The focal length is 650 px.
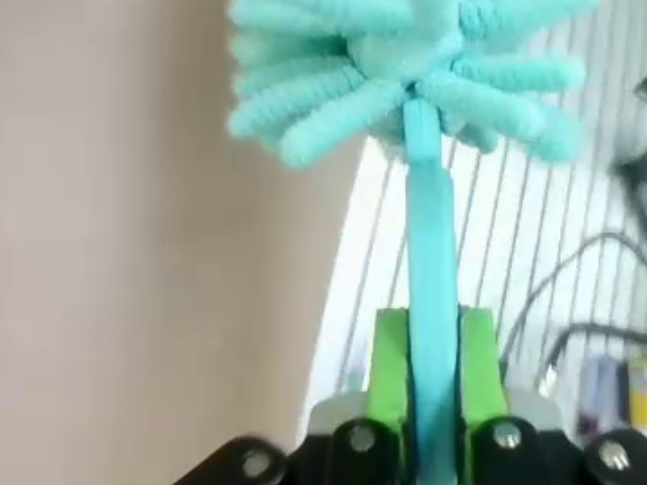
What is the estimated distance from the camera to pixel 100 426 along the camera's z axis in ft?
1.183

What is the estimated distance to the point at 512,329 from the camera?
2.032 ft

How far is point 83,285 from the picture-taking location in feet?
1.190

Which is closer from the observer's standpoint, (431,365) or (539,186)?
(431,365)

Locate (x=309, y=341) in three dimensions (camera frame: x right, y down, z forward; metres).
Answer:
(-0.010, 0.062, 0.408)

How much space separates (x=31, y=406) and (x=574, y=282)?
532 millimetres

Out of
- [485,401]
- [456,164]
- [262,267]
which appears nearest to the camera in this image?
[485,401]

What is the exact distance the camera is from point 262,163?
403mm

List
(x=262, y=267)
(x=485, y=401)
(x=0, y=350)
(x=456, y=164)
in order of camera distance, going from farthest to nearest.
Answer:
1. (x=456, y=164)
2. (x=262, y=267)
3. (x=0, y=350)
4. (x=485, y=401)

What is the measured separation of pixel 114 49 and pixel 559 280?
487 mm

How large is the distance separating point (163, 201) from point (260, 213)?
2.38 inches

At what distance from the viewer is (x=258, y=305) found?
1.308 feet

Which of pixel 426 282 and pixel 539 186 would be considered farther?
pixel 539 186

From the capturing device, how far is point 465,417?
11.3cm

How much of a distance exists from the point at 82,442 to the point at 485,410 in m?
0.311

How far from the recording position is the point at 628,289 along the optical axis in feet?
2.228

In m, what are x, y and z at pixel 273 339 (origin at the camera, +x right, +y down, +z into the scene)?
(-0.032, 0.060, 0.400)

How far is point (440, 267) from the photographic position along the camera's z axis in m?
0.130

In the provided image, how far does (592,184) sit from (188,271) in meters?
0.480

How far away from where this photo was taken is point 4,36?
0.347 m

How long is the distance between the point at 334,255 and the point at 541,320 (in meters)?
0.312

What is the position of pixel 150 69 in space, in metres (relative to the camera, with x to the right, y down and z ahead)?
(-0.107, -0.102, 0.379)

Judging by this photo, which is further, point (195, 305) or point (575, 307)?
point (575, 307)
